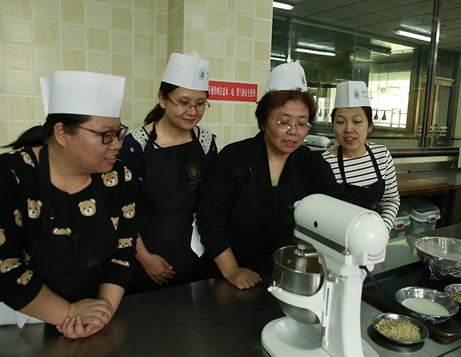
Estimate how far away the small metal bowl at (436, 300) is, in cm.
122.8
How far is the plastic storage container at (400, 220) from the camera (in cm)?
315.0
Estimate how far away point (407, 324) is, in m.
1.050
